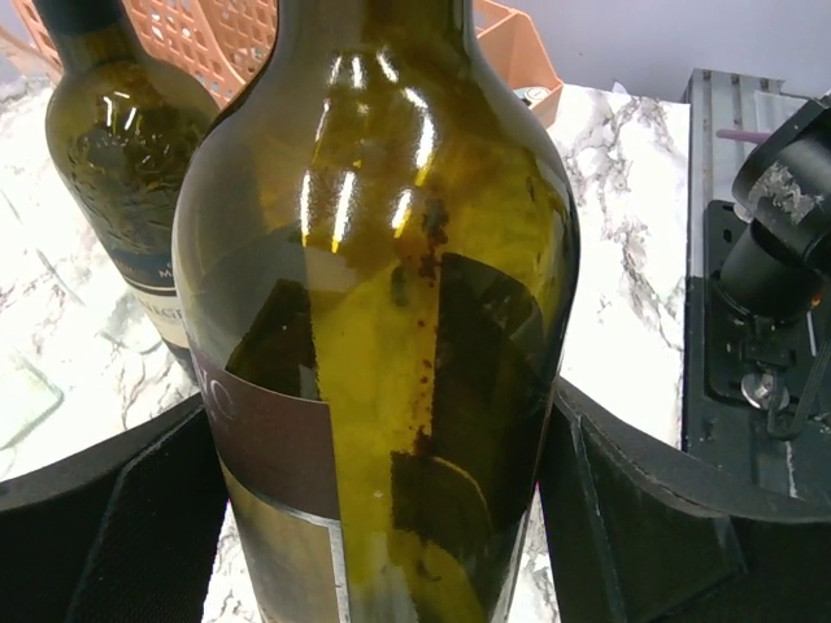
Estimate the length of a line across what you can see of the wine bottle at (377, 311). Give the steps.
True size ≈ 6.4 cm
Endpoints: (183, 311), (569, 311)
Size in the image = 569 − 183 = 386 px
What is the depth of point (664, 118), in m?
0.565
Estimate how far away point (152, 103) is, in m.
0.216
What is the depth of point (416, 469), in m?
0.093
